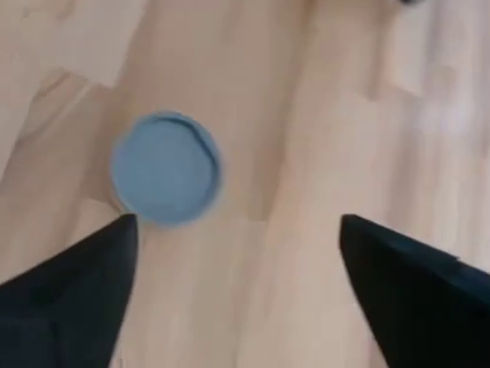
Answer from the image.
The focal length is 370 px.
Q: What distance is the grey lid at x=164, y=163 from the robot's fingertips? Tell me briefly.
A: Roughly 11.0 cm.
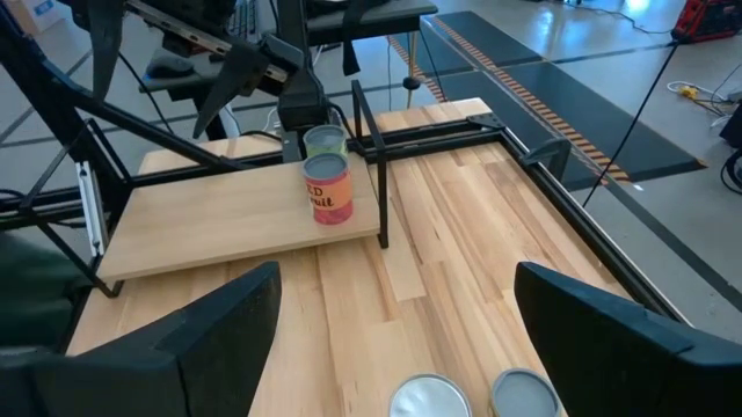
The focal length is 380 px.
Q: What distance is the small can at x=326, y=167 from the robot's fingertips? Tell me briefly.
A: Roughly 42.6 cm.
